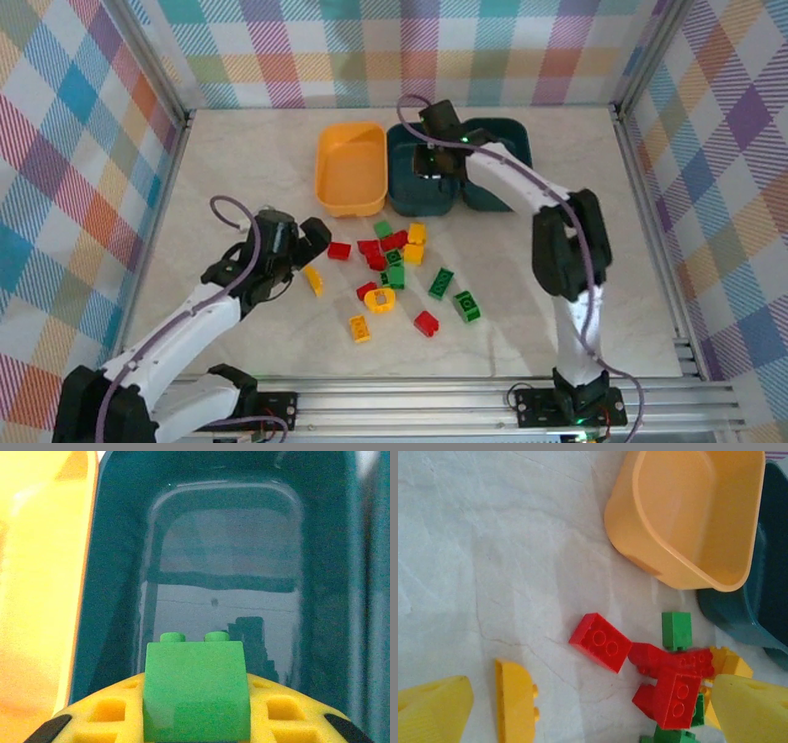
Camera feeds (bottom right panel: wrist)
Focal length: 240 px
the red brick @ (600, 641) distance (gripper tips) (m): 0.112
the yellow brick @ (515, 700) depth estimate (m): 0.155
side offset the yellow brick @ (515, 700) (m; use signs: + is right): -0.049
